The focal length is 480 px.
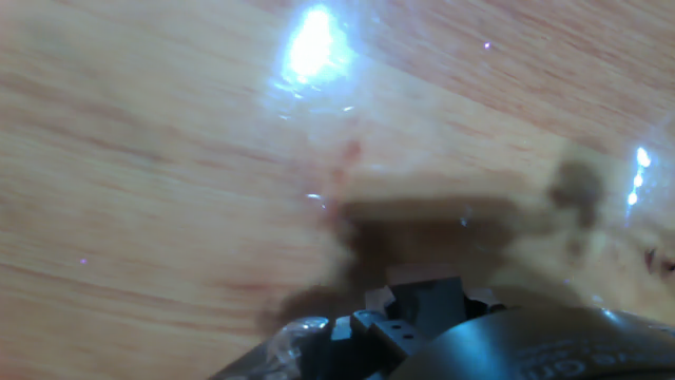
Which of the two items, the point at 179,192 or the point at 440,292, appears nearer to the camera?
the point at 440,292

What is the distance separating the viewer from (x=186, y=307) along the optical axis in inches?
10.25

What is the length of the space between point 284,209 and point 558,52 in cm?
16.1

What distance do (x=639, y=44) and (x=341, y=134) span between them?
157 mm

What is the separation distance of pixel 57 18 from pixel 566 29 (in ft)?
0.83

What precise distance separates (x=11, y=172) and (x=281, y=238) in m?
0.14

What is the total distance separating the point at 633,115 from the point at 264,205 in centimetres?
19.7

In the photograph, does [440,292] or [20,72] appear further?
[20,72]

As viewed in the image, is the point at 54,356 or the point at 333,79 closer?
the point at 333,79

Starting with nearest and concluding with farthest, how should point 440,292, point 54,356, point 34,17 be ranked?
point 440,292 → point 34,17 → point 54,356

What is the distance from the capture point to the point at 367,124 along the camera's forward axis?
0.25 m

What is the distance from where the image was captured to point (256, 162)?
24.9cm

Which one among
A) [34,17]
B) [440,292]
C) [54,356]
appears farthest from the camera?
[54,356]

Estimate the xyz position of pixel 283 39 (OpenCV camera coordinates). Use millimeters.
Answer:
(-31, -77, 240)

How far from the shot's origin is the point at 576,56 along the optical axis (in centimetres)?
24.2

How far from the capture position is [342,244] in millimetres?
256

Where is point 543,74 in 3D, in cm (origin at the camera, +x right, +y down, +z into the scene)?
(10.1, -6.0, 24.3)

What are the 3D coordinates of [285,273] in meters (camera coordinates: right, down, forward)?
(-0.032, 0.044, 0.258)

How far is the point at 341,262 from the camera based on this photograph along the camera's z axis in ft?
0.84

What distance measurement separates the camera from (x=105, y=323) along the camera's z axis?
0.26 m

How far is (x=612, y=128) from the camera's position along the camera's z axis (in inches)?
9.77

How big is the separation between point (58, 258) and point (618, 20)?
314 millimetres

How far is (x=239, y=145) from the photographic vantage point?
0.25 metres
